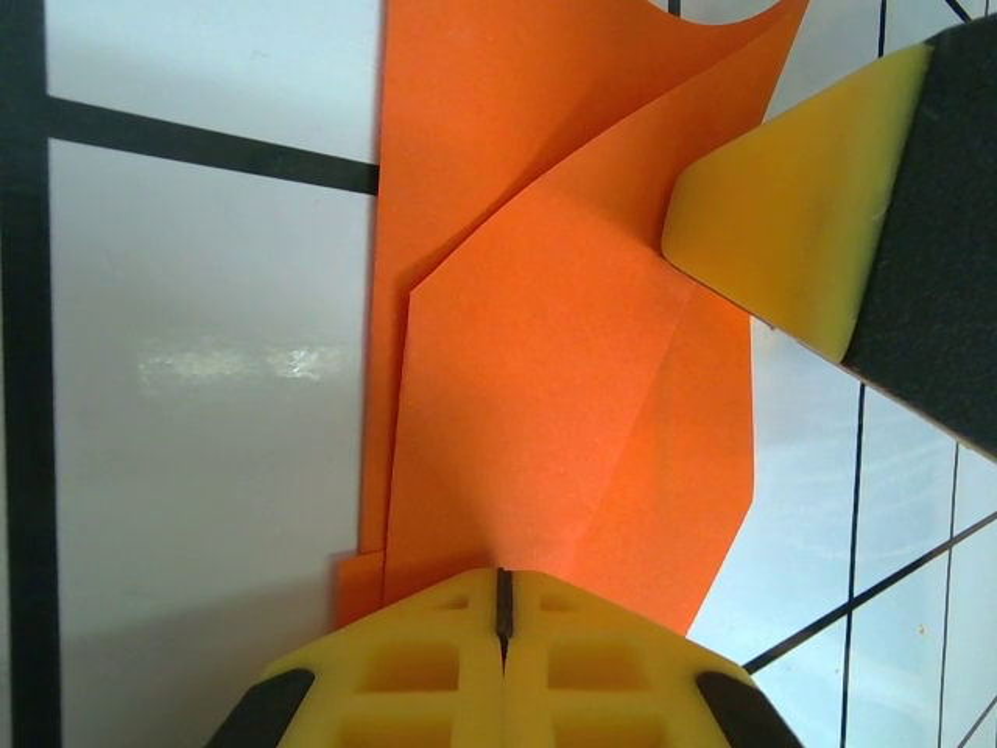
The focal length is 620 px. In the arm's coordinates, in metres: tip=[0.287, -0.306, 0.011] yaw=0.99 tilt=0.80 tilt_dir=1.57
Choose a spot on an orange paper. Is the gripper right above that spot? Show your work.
Orange paper: pixel (546, 405)
Where the gripper would land: (487, 593)
Error right in the image ≈ 0.010 m
Error up in the image ≈ 0.029 m
Image right, in the arm's axes = (cos(yaw), sin(yaw)) = (cos(0.99), sin(0.99)) = (0.549, 0.836)
Image up, in the arm's axes = (-sin(yaw), cos(yaw)) = (-0.836, 0.549)
Move = error right × image right + error up × image up = 0.010 × (0.549, 0.836) + 0.029 × (-0.836, 0.549) = (-0.019, 0.024) m
Goal = tip + move = (0.287, -0.306) + (-0.019, 0.024) = (0.268, -0.282) m
Length of the move = √((-0.019)² + 0.024²) = 0.031 m
Lined up (within 0.02 m)? 0.031 ≥ 0.02, so no
